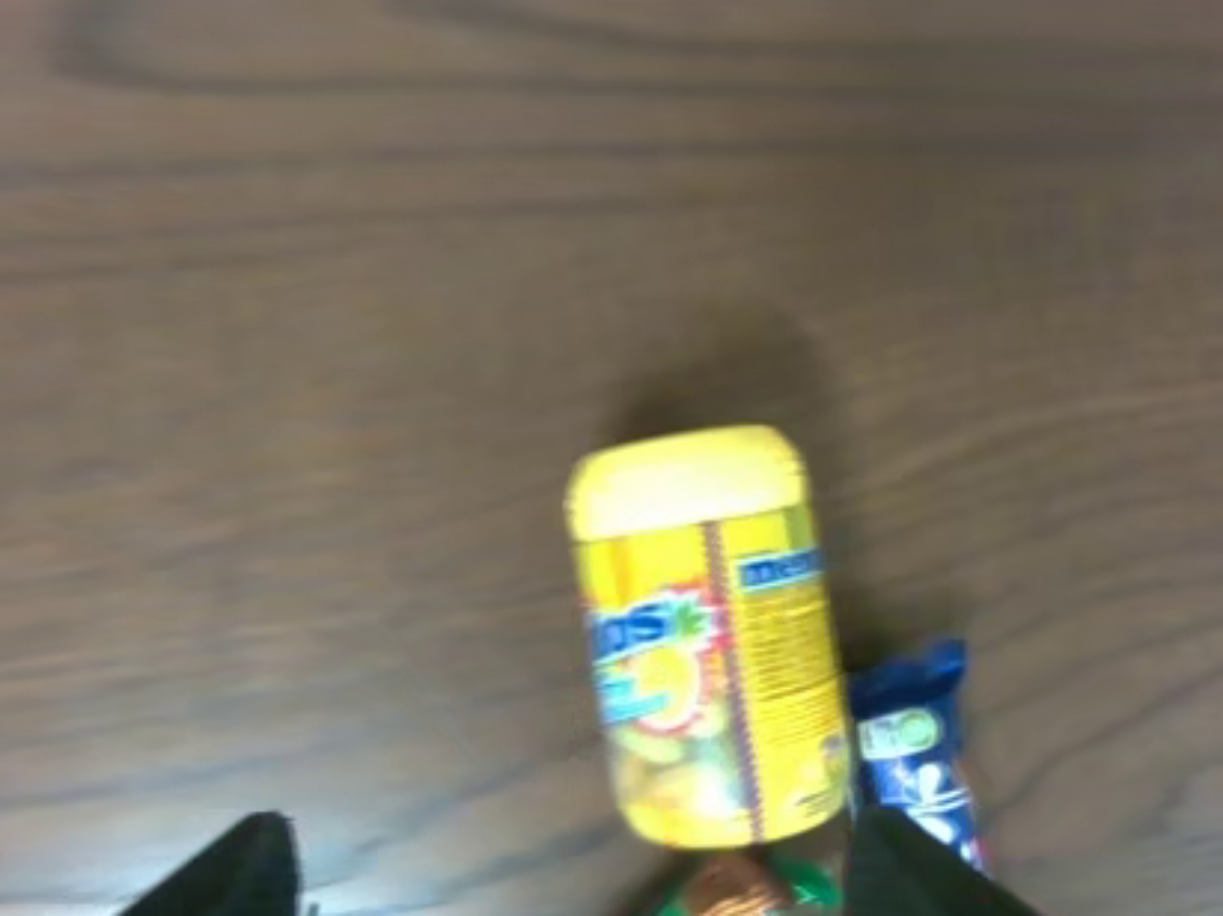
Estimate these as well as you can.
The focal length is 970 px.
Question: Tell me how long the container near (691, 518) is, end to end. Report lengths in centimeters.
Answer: 9.0cm

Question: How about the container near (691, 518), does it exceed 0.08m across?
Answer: Nope

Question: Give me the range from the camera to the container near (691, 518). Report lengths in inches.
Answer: 8.1in

